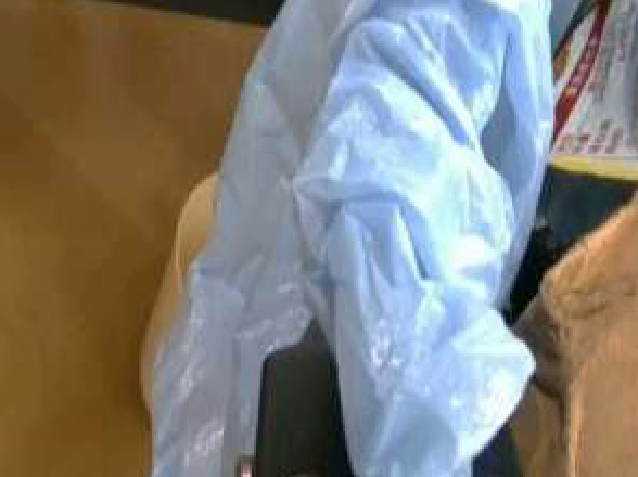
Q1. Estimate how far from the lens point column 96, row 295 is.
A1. 99.7 cm.

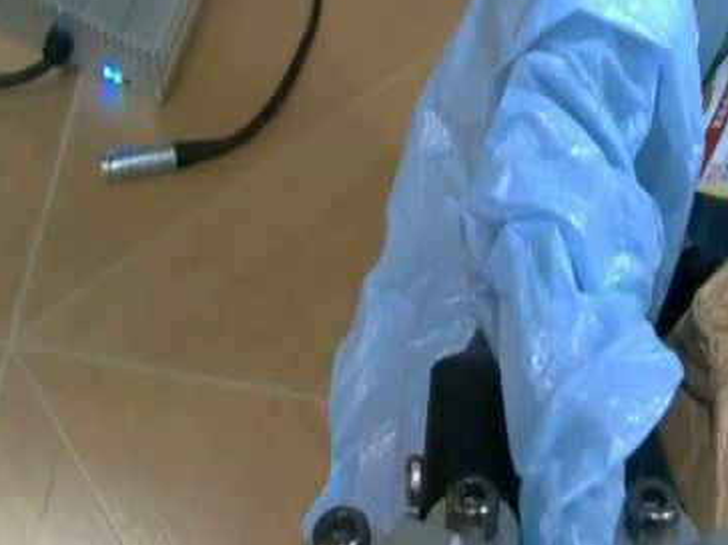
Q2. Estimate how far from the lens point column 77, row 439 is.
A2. 46.4 cm.

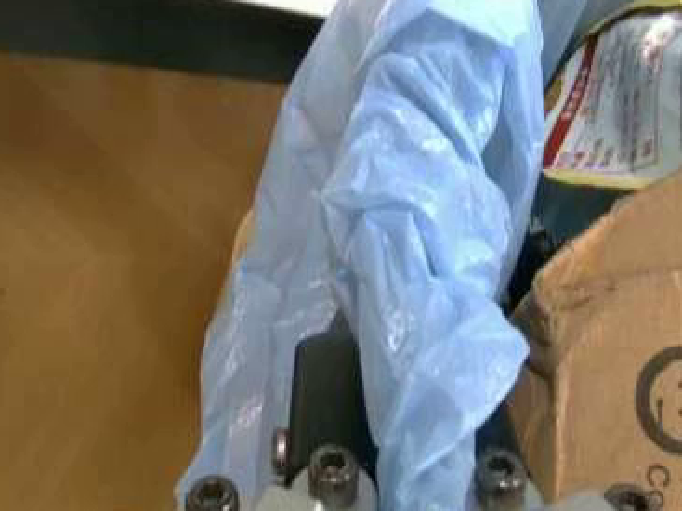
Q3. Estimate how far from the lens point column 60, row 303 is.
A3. 92.2 cm.

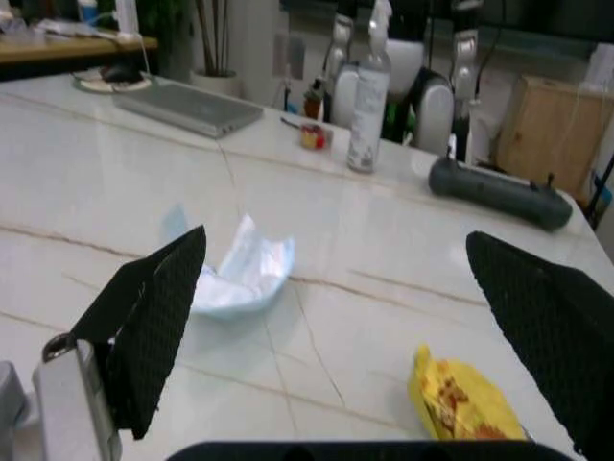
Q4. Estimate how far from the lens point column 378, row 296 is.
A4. 35.0 cm.

